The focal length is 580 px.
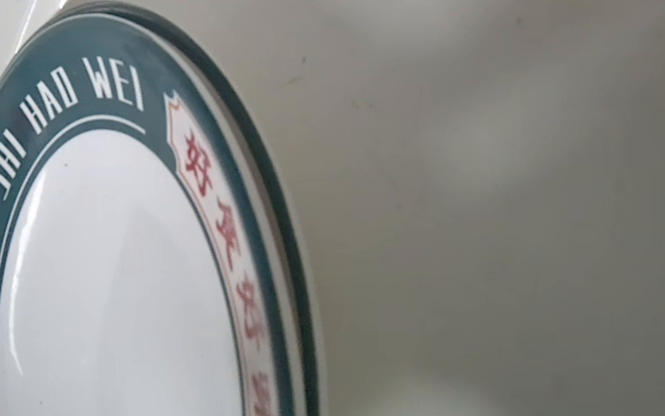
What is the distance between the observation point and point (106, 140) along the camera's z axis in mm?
146

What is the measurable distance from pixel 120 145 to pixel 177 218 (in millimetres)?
26

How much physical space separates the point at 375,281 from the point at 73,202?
9.7 cm

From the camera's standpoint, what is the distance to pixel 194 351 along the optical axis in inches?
5.31

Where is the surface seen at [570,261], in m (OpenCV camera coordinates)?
(0.037, 0.007, 0.100)

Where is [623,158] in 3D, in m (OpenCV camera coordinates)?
(0.042, -0.008, 0.094)

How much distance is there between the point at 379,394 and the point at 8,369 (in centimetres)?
13.9

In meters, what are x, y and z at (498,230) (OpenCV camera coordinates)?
(0.027, 0.003, 0.106)

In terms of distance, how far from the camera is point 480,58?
3.98 inches

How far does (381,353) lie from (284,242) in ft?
0.11

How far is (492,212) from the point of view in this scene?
106mm

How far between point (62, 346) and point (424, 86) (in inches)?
5.26

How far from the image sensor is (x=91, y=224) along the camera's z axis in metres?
0.16

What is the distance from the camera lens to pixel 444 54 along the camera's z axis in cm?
10.4

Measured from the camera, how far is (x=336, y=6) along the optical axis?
0.373 ft

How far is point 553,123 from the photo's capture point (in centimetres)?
9.8

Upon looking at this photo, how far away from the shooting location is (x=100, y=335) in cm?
16.0

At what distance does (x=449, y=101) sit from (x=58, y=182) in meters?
0.12
